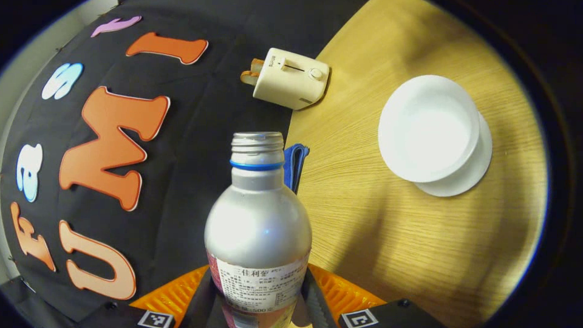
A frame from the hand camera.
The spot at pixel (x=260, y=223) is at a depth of 3.3 in.
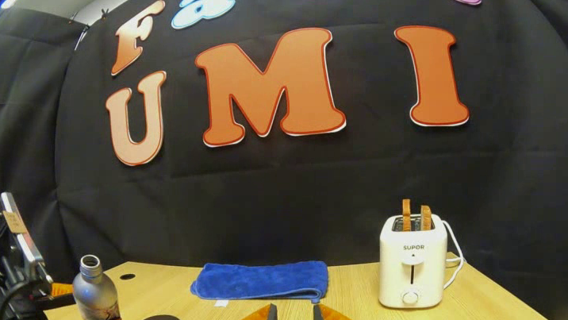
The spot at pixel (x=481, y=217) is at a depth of 19.0 in.
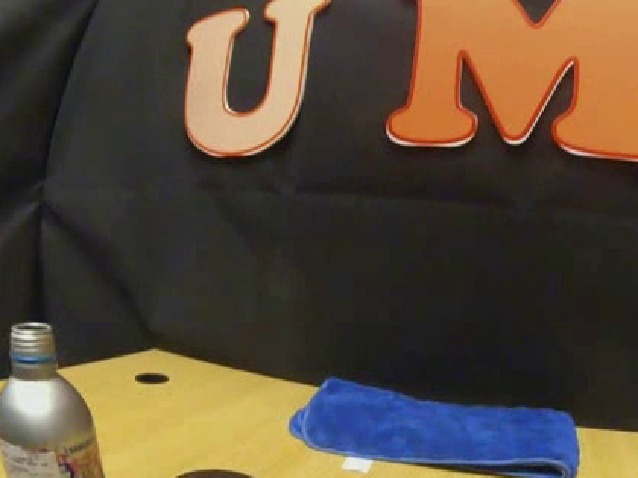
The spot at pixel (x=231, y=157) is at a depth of 30.5 in.
